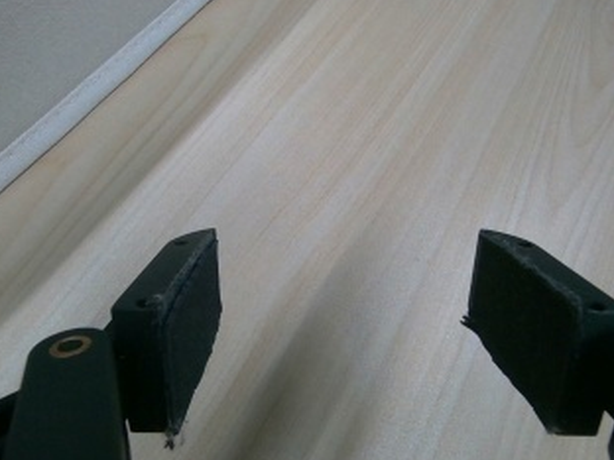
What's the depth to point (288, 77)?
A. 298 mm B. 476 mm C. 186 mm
C
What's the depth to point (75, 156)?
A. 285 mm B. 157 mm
B
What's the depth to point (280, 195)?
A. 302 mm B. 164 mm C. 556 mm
B
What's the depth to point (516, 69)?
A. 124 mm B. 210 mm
B
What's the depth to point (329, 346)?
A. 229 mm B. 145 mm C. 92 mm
B
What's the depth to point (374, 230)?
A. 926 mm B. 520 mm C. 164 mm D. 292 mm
C
